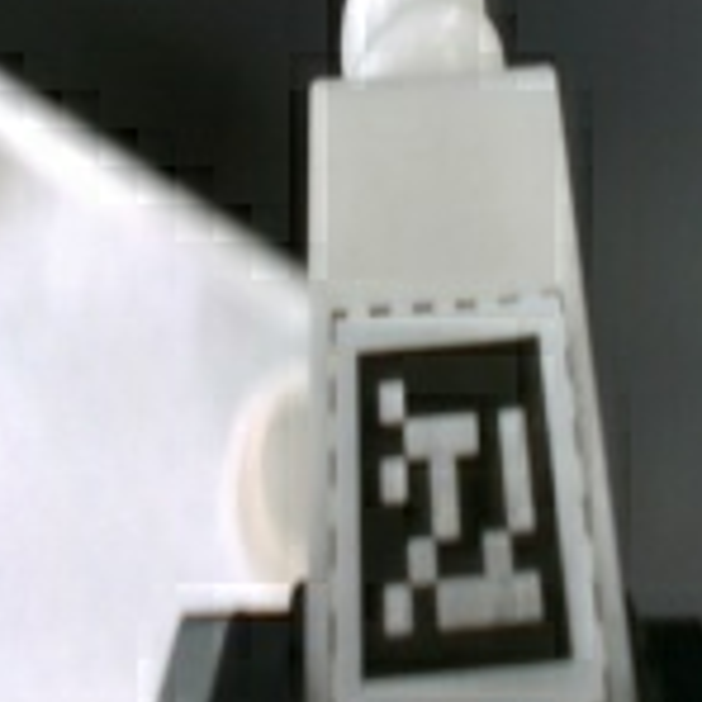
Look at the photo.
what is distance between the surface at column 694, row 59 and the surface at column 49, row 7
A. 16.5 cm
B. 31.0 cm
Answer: A
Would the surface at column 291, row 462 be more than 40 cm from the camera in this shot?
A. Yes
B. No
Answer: B
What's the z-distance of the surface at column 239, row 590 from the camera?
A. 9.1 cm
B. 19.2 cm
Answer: B
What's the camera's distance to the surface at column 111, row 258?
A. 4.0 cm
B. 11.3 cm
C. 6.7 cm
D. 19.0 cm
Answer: D
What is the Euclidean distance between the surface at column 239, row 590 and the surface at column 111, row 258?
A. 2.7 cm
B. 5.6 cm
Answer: B
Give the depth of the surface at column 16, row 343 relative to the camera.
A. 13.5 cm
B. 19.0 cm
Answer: B
